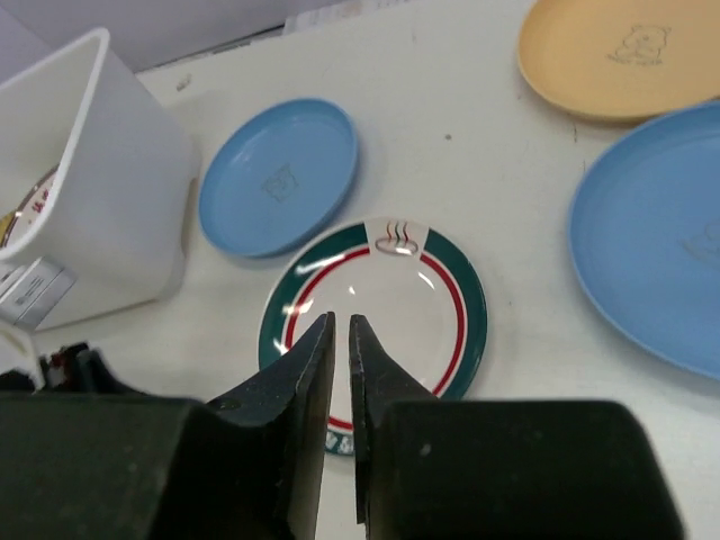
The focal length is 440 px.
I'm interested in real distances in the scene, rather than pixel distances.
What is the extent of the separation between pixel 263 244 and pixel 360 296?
132 mm

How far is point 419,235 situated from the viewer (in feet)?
1.222

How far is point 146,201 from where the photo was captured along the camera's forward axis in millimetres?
444

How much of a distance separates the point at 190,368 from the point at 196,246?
146 millimetres

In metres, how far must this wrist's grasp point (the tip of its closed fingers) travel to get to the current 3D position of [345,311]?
0.238

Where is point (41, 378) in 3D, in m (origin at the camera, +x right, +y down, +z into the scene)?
(-0.181, 0.058, 0.246)

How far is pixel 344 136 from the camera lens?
46.6 cm

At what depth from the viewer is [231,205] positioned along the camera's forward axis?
50.3cm

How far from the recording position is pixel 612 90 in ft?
1.187

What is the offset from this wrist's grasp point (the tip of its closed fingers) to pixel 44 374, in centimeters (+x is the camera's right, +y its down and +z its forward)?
(-17.5, 3.9, 10.0)

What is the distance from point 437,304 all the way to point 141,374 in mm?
324

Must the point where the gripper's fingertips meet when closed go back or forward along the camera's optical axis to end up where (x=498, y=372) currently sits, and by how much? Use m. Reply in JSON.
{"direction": "forward", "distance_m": 0.165}

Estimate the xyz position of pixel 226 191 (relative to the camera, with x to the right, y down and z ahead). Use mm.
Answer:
(-156, -99, 513)

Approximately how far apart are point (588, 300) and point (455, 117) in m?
0.220

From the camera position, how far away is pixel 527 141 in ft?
1.260

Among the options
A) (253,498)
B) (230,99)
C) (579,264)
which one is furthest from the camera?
(230,99)

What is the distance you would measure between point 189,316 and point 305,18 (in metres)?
0.462

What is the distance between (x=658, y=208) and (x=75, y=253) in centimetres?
46.7

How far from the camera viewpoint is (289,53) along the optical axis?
0.596 meters

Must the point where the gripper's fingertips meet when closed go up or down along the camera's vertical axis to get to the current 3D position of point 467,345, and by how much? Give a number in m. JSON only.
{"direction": "down", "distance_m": 0.033}

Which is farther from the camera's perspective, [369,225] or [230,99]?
[230,99]

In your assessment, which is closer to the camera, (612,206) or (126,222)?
(612,206)

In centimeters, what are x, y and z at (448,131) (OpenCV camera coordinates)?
(8.5, -14.1, 42.5)

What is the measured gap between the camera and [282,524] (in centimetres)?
6.7

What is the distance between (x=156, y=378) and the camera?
452 millimetres

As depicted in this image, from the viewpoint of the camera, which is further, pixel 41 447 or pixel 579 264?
pixel 579 264

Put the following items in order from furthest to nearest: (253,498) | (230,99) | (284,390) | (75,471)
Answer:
(230,99) > (284,390) > (253,498) > (75,471)
